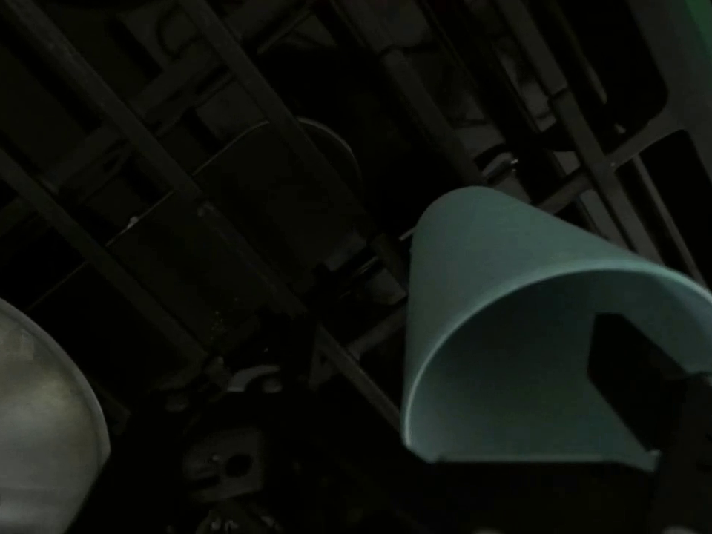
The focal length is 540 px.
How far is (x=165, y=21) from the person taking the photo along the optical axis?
10.45 inches

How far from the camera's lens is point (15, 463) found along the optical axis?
26.6cm

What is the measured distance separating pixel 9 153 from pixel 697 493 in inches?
10.10

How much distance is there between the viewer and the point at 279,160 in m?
0.274

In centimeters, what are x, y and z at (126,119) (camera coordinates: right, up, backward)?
(-9.5, 6.1, -22.5)

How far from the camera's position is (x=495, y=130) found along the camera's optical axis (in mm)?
299

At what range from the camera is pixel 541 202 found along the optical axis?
26.4 centimetres

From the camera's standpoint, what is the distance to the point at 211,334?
0.970ft

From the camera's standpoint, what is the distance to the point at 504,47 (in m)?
0.257

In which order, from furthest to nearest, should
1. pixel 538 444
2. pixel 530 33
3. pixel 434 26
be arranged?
pixel 434 26 → pixel 530 33 → pixel 538 444

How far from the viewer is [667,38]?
0.241 meters

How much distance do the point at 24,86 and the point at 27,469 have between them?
18.8 cm

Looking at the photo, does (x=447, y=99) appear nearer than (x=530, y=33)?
No

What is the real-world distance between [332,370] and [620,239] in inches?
6.70

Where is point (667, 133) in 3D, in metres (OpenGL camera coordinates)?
(0.148, 0.063, -0.260)

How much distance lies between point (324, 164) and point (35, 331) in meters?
0.149

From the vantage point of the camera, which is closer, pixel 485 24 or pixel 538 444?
pixel 538 444
